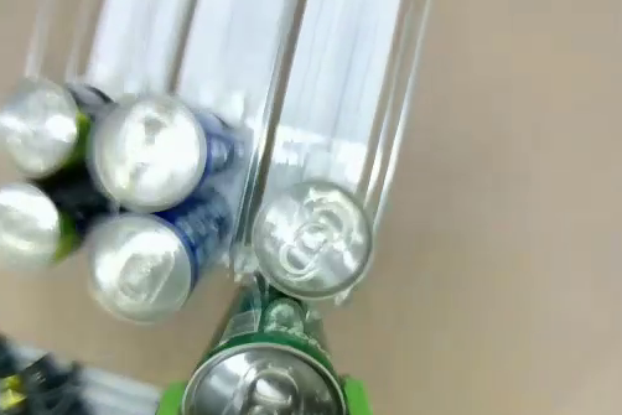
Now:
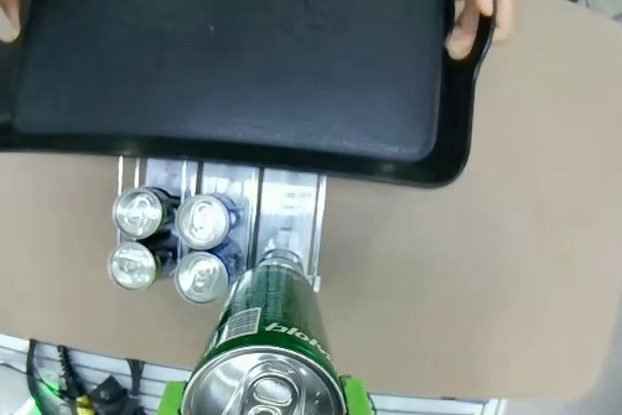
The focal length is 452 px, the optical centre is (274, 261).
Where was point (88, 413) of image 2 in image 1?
[19, 397]
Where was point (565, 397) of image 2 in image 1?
out of view
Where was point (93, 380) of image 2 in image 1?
[26, 357]
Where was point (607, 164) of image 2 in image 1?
out of view
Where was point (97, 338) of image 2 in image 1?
[11, 318]
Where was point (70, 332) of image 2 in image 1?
out of view
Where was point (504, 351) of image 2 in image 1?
[588, 402]
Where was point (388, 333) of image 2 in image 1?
[445, 367]
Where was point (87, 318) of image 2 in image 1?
out of view
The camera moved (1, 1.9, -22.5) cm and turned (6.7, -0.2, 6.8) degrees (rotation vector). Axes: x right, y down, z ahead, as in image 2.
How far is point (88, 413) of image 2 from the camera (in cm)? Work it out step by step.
In image 1: (19, 397)
Lens distortion: too large to triangulate
Estimated depth ≈ 74.1 cm
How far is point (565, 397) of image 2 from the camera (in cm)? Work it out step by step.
In image 1: out of view, so can't triangulate
Estimated depth ≈ 57.2 cm
